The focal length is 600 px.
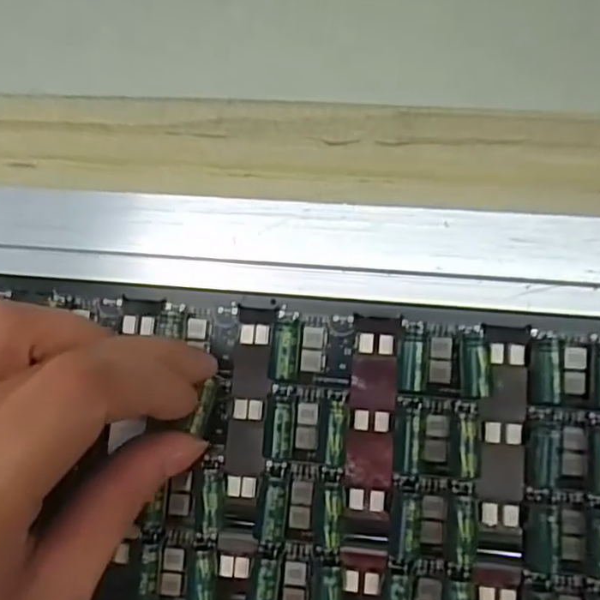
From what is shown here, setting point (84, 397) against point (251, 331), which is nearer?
point (84, 397)

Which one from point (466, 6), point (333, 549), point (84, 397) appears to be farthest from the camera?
point (466, 6)

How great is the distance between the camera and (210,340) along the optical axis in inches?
8.28

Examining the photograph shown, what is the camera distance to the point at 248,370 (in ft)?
0.692

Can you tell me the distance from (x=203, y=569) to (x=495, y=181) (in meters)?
0.158

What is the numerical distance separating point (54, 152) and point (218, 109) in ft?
0.200

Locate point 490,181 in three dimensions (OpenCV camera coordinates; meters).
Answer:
(0.063, -0.039, 0.196)

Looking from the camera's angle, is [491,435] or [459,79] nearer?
[491,435]

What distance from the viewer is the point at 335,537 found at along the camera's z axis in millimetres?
194

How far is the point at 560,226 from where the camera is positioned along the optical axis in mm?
193

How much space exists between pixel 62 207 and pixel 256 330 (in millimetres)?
81

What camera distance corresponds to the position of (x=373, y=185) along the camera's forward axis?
0.658 feet

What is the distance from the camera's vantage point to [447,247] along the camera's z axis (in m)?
0.196

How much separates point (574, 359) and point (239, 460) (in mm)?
117

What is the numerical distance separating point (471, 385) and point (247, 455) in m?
0.080

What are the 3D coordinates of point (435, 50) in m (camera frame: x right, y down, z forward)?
(0.074, -0.137, 0.323)

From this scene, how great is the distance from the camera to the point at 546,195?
0.195 meters

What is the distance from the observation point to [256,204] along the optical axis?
20.3 cm

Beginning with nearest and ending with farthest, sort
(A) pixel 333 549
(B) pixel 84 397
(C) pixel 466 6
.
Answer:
(B) pixel 84 397
(A) pixel 333 549
(C) pixel 466 6

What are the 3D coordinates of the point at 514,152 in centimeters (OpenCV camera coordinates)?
(7.1, -4.9, 19.6)

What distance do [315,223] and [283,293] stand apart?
0.027m

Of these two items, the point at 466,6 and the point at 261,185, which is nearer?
the point at 261,185

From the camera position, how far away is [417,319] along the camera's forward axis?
206 millimetres
